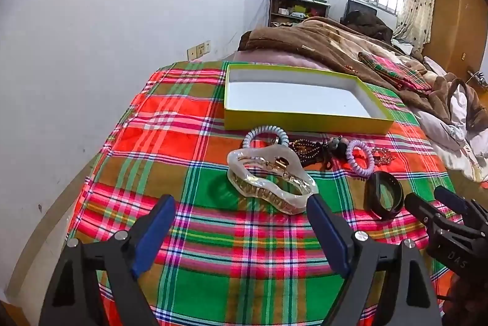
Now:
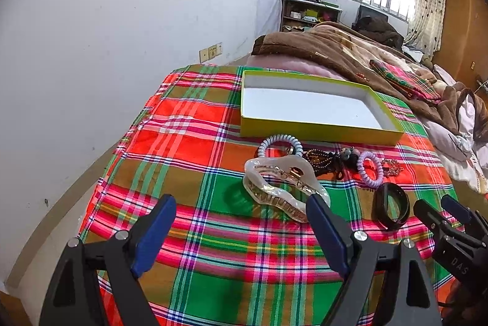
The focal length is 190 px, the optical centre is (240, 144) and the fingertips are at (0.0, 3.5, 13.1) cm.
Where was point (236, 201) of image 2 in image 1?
[221, 194]
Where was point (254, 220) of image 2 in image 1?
[240, 213]
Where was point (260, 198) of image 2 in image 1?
[245, 190]
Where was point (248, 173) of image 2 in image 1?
[231, 165]
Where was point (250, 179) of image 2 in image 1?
[234, 171]
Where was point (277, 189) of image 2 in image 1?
[261, 179]
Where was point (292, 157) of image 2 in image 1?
[276, 146]
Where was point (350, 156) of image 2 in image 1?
[338, 145]
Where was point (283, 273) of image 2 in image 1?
[272, 268]
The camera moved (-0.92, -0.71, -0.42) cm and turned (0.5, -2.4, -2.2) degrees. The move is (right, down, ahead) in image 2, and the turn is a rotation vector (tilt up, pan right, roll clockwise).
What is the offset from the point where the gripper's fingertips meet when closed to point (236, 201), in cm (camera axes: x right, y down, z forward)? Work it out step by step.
Same point in image 1: (221, 194)
Lens distortion: small
Corrected for the turn = (221, 194) rotated by (-0.5, 2.4, 2.2) degrees = (227, 195)
Shift in x = 227 - 236 = -9 px, too small to triangulate
Estimated depth ~ 19.1 cm
Right of the camera = (x - centre x) * depth / focal length = (236 - 240) * 19.1 / 190 = -0.4 cm
Down from the camera = (y - centre y) * depth / focal length = (201 - 144) * 19.1 / 190 = 5.7 cm
From the fingertips = (right, down, depth) - fingertips = (-0.4, 5.7, 19.1) - (0.0, 3.5, 13.1) = (-0.4, 2.2, 6.0) cm
Between the fingers? no
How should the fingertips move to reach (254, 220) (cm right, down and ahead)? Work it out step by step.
Same point in image 1: (240, 213)
Lens distortion: small
Corrected for the turn = (240, 213) rotated by (-0.5, 2.4, 2.2) degrees = (245, 215)
Shift in x = 245 - 254 = -9 px, too small to triangulate
Estimated depth ~ 17.7 cm
Right of the camera ~ 1.4 cm
Down from the camera ~ 7.4 cm
From the fingertips = (right, down, depth) - fingertips = (1.4, 7.4, 17.7) - (0.0, 3.5, 13.1) = (1.4, 3.9, 4.6) cm
Between the fingers? no
